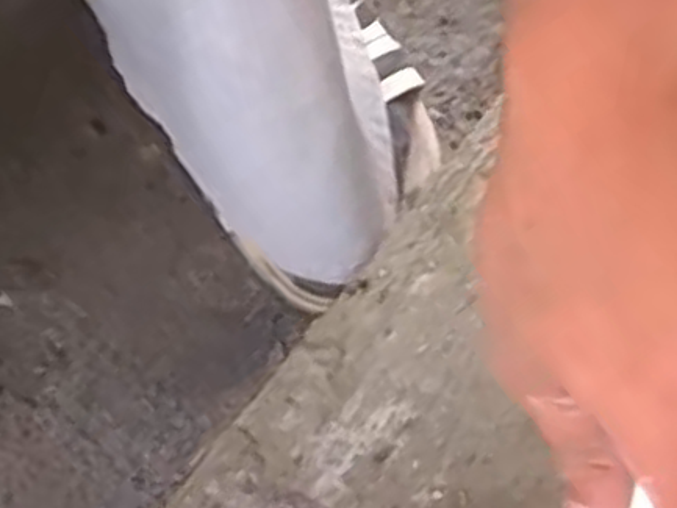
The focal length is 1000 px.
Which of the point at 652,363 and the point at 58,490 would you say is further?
the point at 58,490

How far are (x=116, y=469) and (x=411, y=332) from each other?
0.505 feet

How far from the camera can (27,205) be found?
1.656 ft

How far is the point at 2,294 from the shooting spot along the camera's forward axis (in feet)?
1.61

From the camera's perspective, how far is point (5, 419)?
47.0 centimetres

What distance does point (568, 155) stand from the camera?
0.821ft

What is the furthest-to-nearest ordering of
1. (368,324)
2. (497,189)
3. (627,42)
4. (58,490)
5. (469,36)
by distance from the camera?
(469,36), (58,490), (368,324), (497,189), (627,42)

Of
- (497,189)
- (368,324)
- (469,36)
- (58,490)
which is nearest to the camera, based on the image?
(497,189)

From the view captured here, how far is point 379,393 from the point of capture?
15.18 inches

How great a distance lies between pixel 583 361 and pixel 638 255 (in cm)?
3.2

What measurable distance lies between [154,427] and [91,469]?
31 millimetres

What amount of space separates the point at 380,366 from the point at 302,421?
0.04 metres

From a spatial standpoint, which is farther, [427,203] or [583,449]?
[427,203]

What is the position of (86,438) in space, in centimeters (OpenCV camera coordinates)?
(-10.9, 8.2, 46.4)

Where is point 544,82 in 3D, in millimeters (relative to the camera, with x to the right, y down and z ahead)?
(53, -44, 251)

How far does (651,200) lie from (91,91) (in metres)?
0.35

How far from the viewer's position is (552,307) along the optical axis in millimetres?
257

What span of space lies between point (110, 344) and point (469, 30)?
9.38 inches

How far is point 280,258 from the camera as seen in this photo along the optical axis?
41.6cm

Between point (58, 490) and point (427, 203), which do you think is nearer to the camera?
point (427, 203)

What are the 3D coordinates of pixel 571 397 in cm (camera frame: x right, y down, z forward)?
(6.5, 4.0, 27.0)

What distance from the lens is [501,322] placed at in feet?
0.88

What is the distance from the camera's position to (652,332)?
0.815 ft
